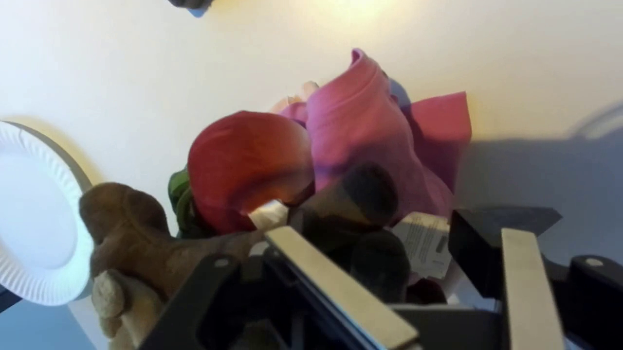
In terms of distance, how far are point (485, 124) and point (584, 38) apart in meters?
0.075

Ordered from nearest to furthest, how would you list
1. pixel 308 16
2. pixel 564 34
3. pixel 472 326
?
pixel 472 326, pixel 564 34, pixel 308 16

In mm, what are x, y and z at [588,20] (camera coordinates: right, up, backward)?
(169, 97, -220)

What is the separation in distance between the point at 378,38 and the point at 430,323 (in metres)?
0.220

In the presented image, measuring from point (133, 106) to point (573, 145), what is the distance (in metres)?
0.363

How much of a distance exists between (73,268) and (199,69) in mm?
299

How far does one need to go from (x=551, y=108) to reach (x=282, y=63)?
194mm

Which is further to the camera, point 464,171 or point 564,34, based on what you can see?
point 464,171

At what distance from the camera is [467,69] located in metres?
0.248

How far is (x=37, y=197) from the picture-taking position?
0.411 meters

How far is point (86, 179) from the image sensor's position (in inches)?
15.06

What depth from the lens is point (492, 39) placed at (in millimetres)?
238

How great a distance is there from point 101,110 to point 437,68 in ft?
1.017

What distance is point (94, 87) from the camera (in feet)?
1.124

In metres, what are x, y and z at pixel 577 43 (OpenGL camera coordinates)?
(0.166, 0.084, -0.226)

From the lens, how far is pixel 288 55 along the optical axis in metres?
0.279

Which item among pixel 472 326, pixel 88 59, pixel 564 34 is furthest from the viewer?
pixel 88 59

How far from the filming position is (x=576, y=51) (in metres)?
0.227

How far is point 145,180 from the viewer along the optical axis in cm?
36.3

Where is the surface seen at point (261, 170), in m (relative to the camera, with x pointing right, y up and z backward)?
(-0.025, 0.003, -0.171)

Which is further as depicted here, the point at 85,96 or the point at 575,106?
the point at 85,96

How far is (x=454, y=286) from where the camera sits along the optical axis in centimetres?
29.6

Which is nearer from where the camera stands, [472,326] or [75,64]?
[472,326]
